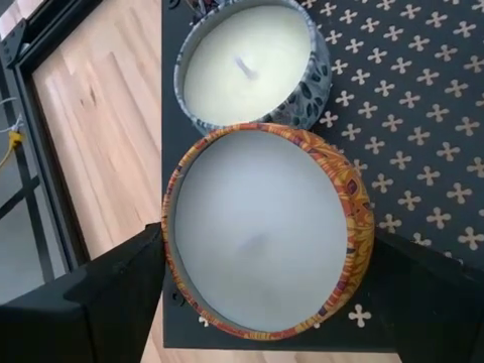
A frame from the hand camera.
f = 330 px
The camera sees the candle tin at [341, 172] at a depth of 0.084 metres.
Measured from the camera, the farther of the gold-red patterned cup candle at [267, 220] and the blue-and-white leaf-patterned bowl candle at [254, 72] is the blue-and-white leaf-patterned bowl candle.
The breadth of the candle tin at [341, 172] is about 0.060 metres.
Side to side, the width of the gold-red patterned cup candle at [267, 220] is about 0.060 metres.
